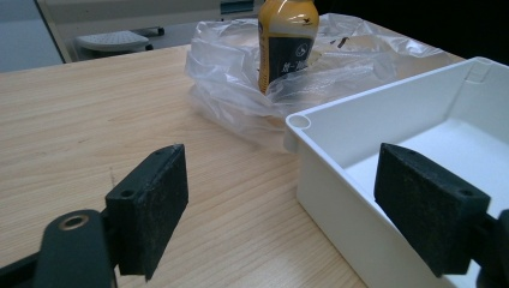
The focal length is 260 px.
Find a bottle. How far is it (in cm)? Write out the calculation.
Position in the image: (286, 41)
Edges: (259, 46), (312, 46)
Size in pixels = 312 - 259 = 53 px
Real size ≈ 5.1 cm
Distance from the camera = focal length · real size / size in pixels = 260 · 5.1 / 53 = 25.0 cm
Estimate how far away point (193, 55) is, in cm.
26.1
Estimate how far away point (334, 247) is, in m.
0.21
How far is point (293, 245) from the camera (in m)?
0.21
